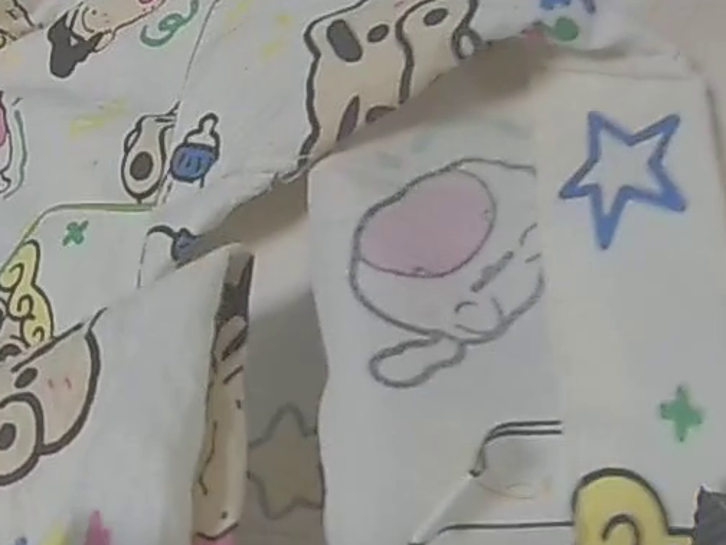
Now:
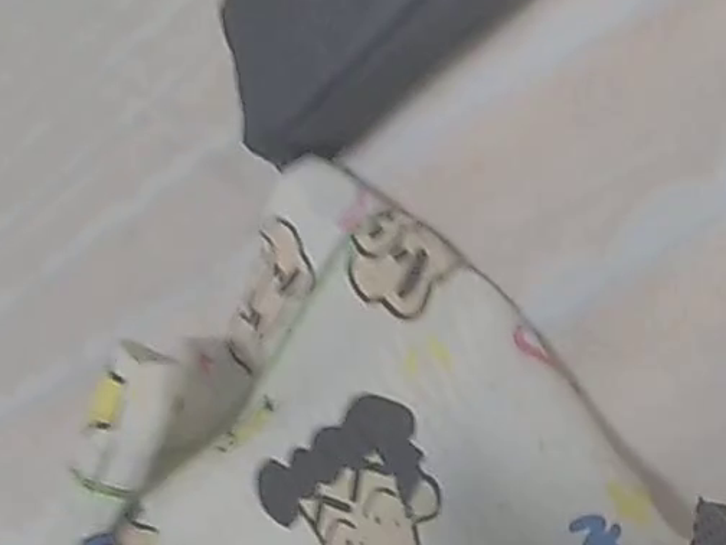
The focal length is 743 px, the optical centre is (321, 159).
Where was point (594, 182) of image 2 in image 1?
out of view
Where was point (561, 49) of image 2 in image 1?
out of view
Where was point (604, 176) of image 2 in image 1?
out of view
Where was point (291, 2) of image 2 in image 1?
out of view
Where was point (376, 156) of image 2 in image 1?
out of view
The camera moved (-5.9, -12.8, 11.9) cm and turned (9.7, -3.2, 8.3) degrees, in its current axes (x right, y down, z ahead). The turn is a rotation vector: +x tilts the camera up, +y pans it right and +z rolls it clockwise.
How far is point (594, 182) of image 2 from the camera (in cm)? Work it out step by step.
Match in image 1: out of view, so can't triangulate
Depth by eye ≈ 18.0 cm
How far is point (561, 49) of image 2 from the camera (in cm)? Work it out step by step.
Match in image 1: out of view, so can't triangulate
Depth by eye ≈ 21.1 cm
